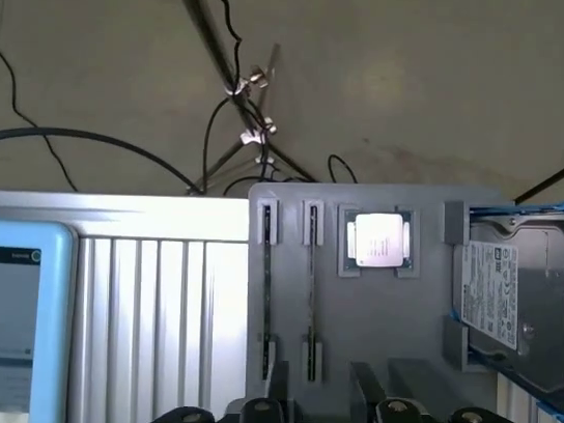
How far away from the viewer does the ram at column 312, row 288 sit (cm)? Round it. 33 cm
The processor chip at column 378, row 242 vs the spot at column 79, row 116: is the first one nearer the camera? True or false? true
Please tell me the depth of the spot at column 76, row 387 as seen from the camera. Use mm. 337 mm
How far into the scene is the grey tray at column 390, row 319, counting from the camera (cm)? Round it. 33 cm
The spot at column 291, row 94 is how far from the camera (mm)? 1197 mm
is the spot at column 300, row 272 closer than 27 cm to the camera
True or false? false
